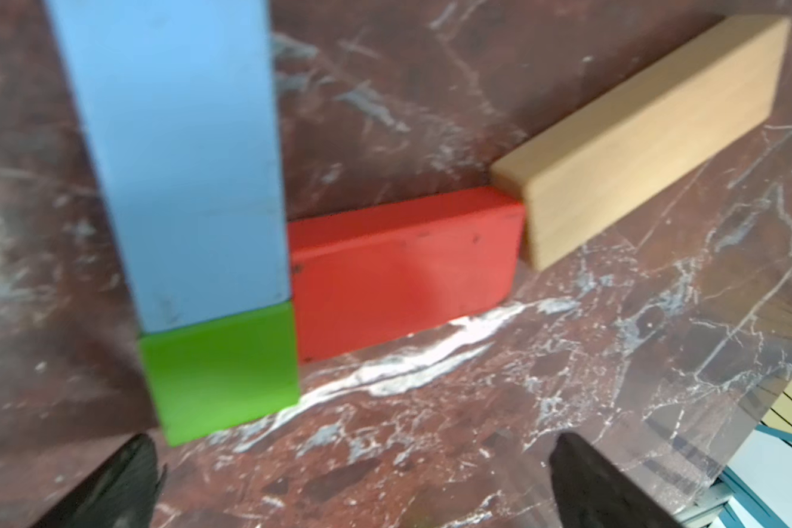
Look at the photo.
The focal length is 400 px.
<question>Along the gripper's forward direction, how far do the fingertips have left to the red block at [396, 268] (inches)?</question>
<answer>0.7</answer>
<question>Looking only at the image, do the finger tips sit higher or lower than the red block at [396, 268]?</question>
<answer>lower</answer>
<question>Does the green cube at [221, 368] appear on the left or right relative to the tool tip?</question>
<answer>left</answer>
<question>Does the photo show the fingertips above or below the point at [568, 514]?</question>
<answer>above</answer>
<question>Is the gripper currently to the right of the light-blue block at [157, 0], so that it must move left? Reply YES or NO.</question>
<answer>YES</answer>
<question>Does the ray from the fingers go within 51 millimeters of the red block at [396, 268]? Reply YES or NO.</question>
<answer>YES</answer>
